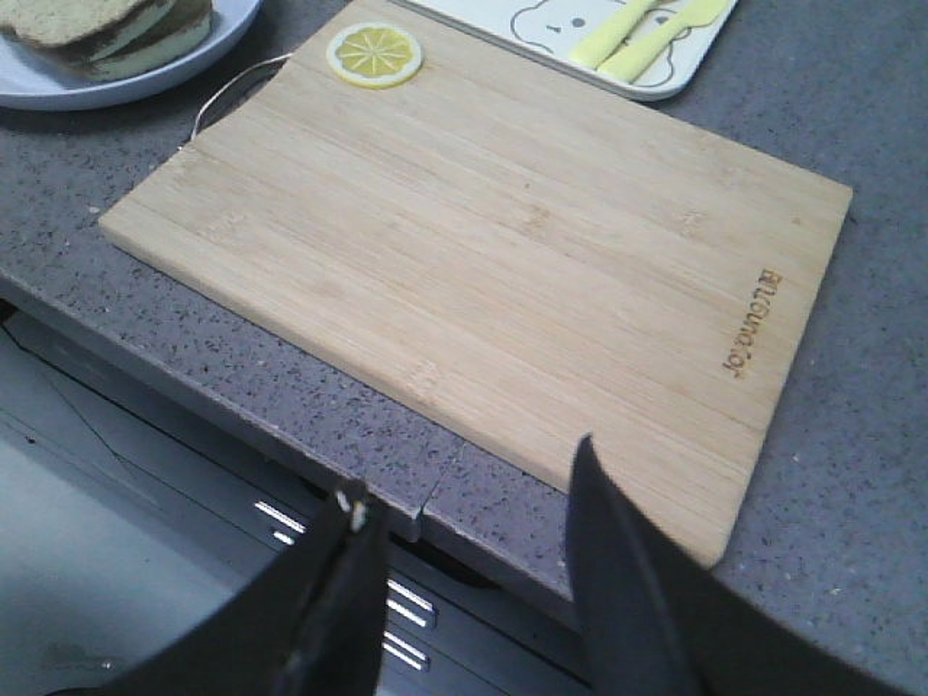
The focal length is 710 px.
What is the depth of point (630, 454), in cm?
30.9
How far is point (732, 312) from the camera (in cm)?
35.2
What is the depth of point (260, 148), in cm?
39.4
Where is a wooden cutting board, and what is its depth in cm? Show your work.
Pixel: (545, 261)
Endpoints: (248, 103), (783, 379)
Size in pixels = sqrt((783 - 248)**2 + (379 - 103)**2) = 602 px
Real size ~ 32.2 cm
Depth = focal length * real size / size in pixels = 710 * 32.2 / 602 = 38.0 cm
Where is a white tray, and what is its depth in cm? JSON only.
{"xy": [543, 29], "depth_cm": 48.5}
